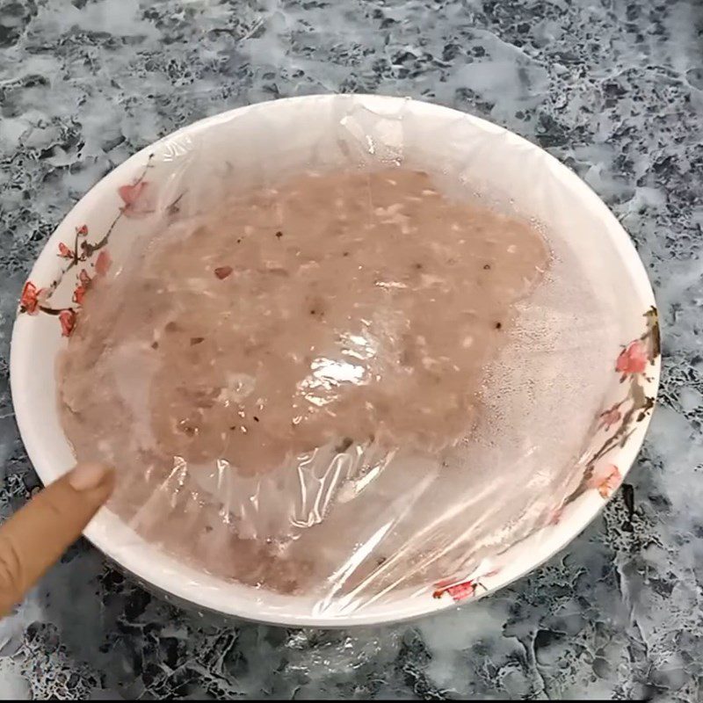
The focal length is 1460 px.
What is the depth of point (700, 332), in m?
0.554
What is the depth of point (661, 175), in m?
0.598
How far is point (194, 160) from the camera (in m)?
0.526
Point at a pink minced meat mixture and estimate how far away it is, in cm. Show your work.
Location: (295, 329)
Edges: (60, 400), (548, 252)
Size in the image = √((548 - 60)² + (400 - 252)²) = 510 px
Physical size ≈ 17.1 cm
Depth = focal length · physical size / size in the image = 1460 · 17.1 / 510 = 49.0 cm
